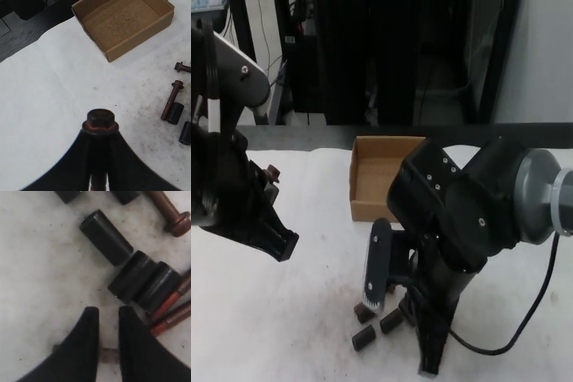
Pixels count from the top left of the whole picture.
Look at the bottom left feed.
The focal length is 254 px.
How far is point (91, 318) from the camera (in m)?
0.101
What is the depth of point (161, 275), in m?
0.167
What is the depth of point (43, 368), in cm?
6.9
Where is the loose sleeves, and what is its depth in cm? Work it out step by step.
Location: (106, 238)
Endpoints: (96, 247), (116, 229)
Span in the image = √((116 − 96)² + (247 − 229)²) = 27 px
Real span ≈ 1.6 cm
Distance = focal length × real span / span in the image = 254 × 1.6 / 27 = 15.1 cm
